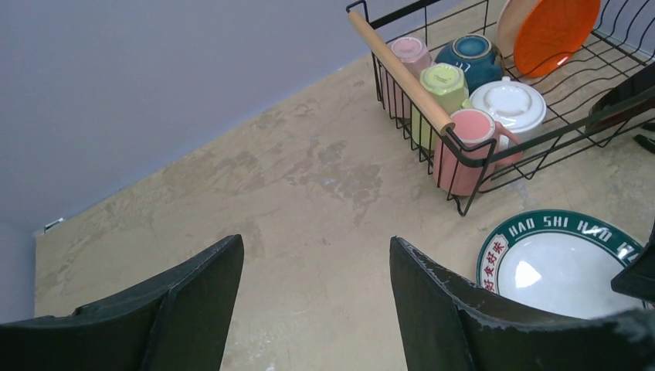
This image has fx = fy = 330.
Q1. If the image centre were the origin and the x-axis pointed left, would the wooden handle at pixel [437, 117]'s x value be negative or positive?
A1. negative

Q2. Would the wooden handle at pixel [437, 117] mostly fit inside a crop of the image's left half?
A2. no

